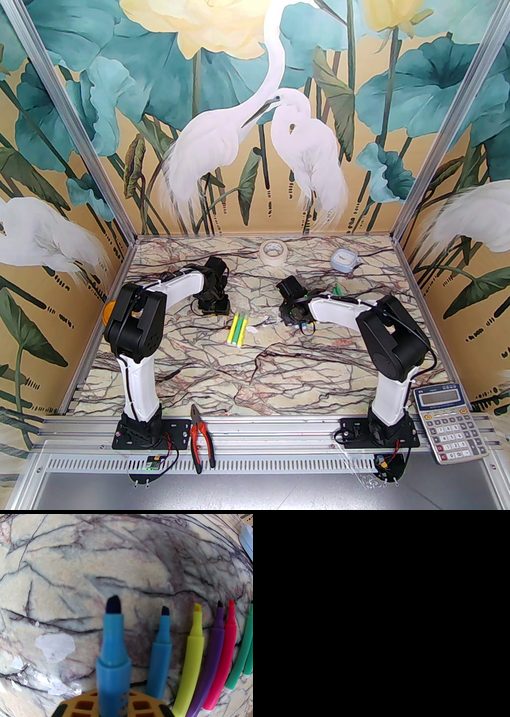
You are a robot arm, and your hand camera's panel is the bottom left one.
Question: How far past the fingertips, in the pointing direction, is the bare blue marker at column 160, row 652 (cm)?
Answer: Roughly 0.5 centimetres ahead of the tips.

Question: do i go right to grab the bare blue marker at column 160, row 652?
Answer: Yes

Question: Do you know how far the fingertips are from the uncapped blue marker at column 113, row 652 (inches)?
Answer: Around 2.2 inches to the uncapped blue marker at column 113, row 652.

